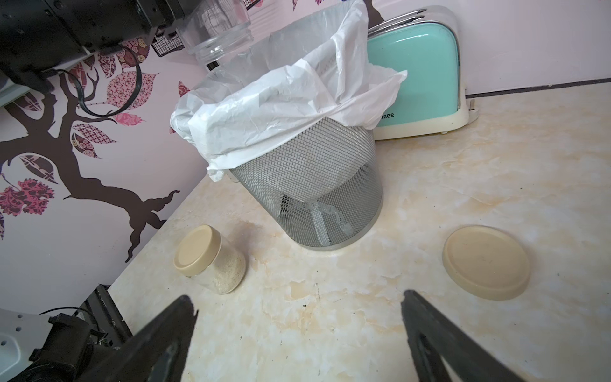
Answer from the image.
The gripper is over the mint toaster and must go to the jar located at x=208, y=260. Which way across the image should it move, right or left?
left
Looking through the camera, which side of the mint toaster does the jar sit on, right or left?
left
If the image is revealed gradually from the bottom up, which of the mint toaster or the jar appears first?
the jar
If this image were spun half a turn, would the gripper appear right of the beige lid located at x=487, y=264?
yes
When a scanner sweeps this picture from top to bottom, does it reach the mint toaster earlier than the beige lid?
yes
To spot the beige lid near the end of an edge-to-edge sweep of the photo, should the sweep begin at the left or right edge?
left
